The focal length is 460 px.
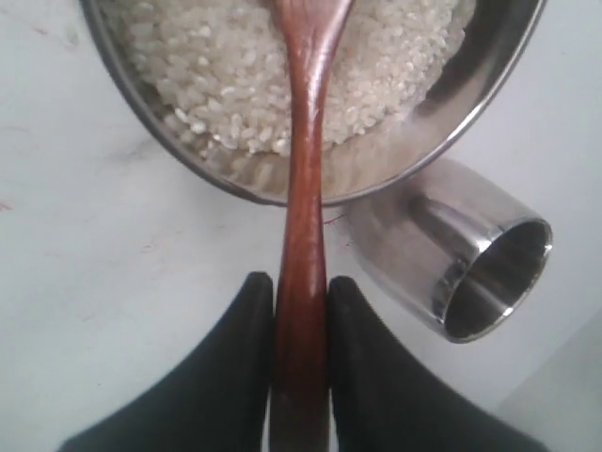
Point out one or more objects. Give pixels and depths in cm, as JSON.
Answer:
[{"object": "reddish-brown wooden spoon", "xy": [304, 178], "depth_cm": 11.2}, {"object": "wide steel bowl", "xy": [469, 86], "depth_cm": 16.4}, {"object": "small steel cup", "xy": [442, 244], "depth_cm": 19.7}, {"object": "off-white rice", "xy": [207, 66], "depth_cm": 12.1}]

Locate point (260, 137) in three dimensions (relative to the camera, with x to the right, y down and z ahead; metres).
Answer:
(-0.012, -0.020, 0.138)

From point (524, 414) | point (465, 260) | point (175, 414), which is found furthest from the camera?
point (524, 414)

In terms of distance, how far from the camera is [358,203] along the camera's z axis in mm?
238

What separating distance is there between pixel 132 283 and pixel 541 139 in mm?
283

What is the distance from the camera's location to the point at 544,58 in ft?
0.939

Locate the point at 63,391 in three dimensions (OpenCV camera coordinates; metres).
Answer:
(-0.104, 0.082, 0.206)

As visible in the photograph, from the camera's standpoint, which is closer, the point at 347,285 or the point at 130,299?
the point at 347,285

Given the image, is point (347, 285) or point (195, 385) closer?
point (195, 385)

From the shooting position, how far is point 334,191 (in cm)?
14.2

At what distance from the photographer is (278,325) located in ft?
0.357

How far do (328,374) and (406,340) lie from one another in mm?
264

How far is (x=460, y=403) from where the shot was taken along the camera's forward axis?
0.226 ft

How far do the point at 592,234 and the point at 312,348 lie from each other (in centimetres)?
43.9

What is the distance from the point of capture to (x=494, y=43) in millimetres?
157

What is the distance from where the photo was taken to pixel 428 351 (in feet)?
1.242

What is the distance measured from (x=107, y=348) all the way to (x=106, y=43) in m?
0.157

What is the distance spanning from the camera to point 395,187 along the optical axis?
0.224 meters
